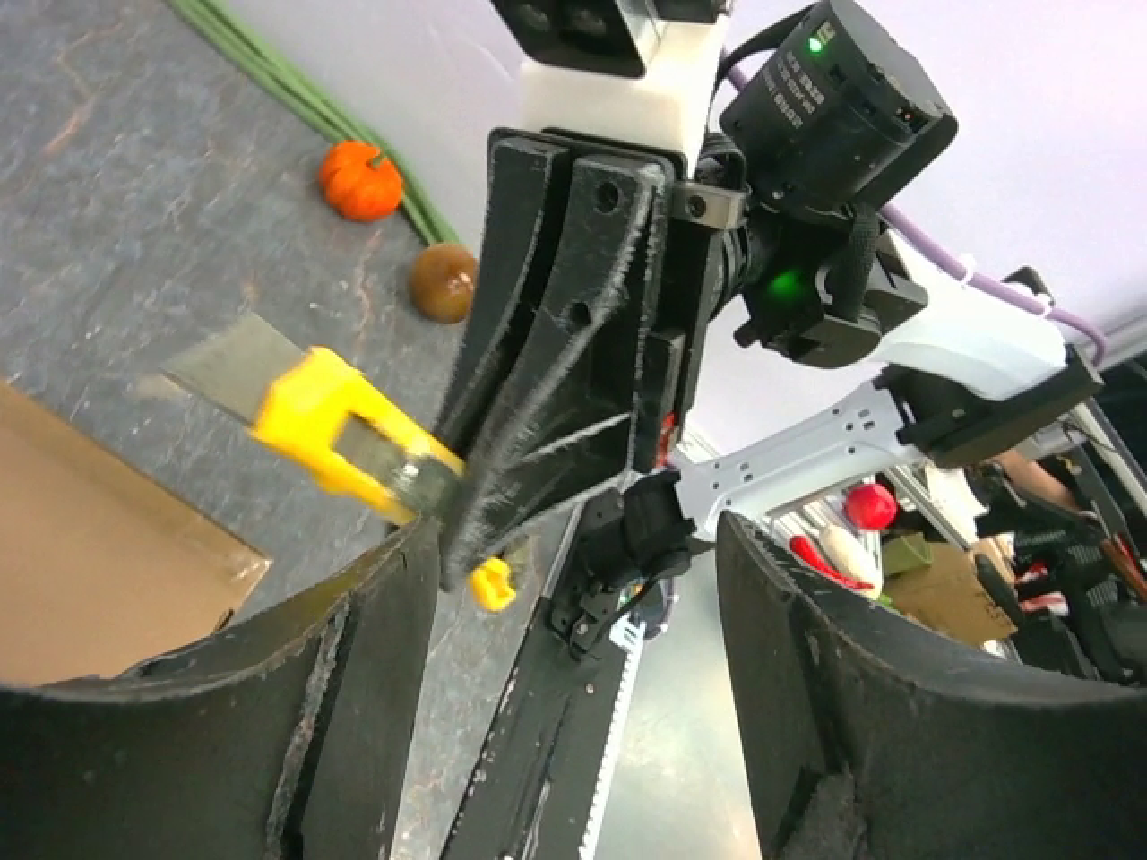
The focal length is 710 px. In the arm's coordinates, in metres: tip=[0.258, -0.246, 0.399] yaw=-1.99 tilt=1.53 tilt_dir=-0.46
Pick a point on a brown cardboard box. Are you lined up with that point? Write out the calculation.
Brown cardboard box: pixel (117, 574)
Spot straight below the gripper: (136, 794)
Offset right in the image ~ -0.054 m
Offset up in the image ~ 0.105 m
Image right, in the arm's axes = (cos(yaw), sin(yaw)) = (cos(-1.99), sin(-1.99)) = (-0.407, -0.913)
Image up, in the arm's axes = (-sin(yaw), cos(yaw)) = (0.913, -0.407)
Move = offset right * image right + offset up * image up = -0.054 * (-0.407, -0.913) + 0.105 * (0.913, -0.407) = (0.118, 0.007) m
Goal = tip + move = (0.258, -0.246) + (0.118, 0.007) = (0.376, -0.239) m
Length of the move = sqrt(0.118**2 + 0.007**2) = 0.118 m
Lined up (within 0.02 m)? 0.118 >= 0.02, so no
